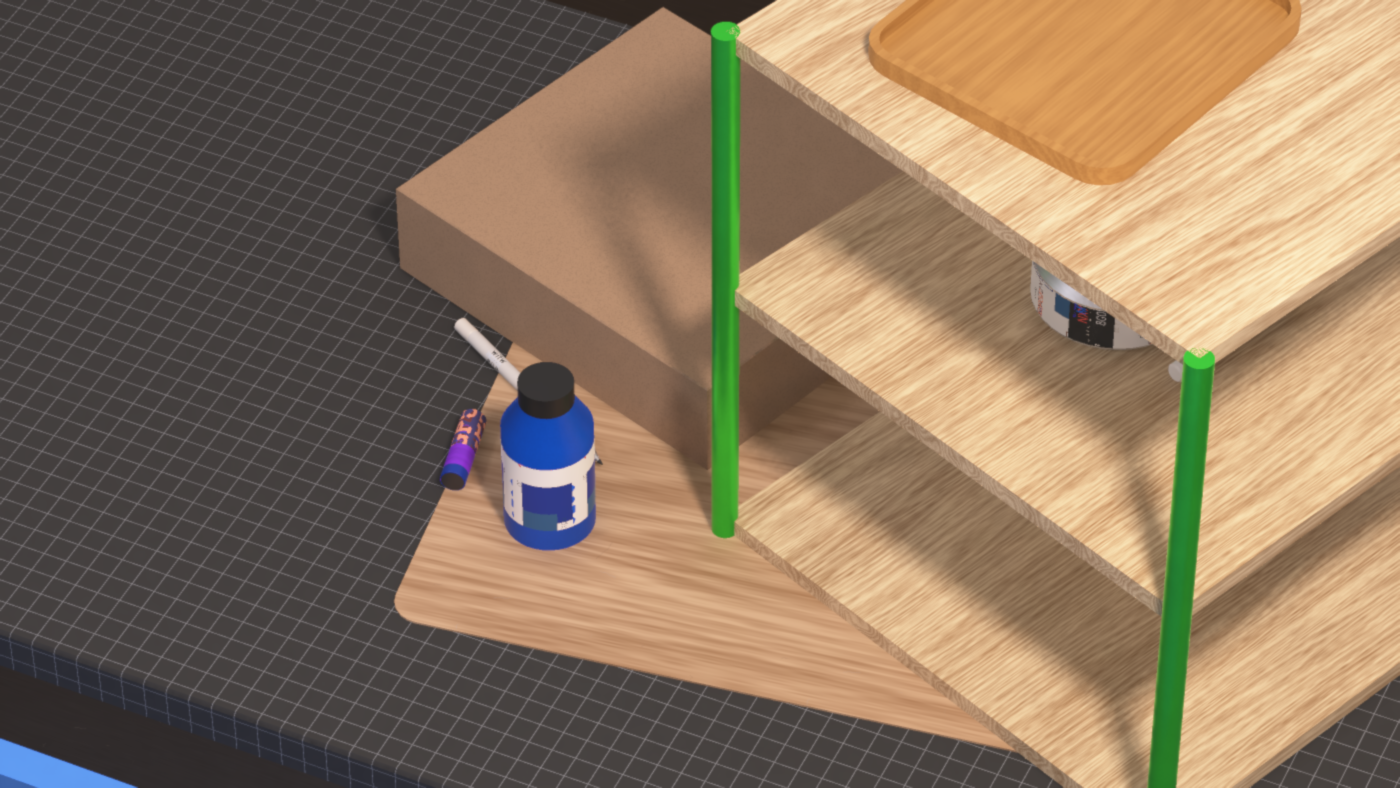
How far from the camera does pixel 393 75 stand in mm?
3107

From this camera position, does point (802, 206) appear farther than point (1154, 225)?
Yes

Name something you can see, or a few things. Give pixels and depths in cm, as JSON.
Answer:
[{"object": "battery", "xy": [463, 450], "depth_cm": 286.0}, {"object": "box", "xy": [628, 227], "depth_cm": 291.8}]

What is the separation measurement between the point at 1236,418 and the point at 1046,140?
8.13 inches

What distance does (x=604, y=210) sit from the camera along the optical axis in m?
2.928

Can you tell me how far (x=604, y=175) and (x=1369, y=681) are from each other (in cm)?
52.6

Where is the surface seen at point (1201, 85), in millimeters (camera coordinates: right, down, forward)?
(243, -149, 2561)

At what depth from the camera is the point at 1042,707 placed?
2.728 m

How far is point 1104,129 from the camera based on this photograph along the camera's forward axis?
99.91 inches

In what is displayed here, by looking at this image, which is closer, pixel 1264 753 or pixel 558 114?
pixel 1264 753

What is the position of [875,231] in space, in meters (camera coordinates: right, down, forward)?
(0.091, -0.084, 2.740)

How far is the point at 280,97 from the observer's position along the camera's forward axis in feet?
10.149

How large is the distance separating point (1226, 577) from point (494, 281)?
53.6 cm

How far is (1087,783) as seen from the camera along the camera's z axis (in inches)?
105.90

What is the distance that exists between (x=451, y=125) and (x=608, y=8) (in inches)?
60.33

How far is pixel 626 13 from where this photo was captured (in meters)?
4.591

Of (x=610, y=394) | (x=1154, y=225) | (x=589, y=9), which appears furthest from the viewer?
(x=589, y=9)

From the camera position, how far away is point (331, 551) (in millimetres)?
2826
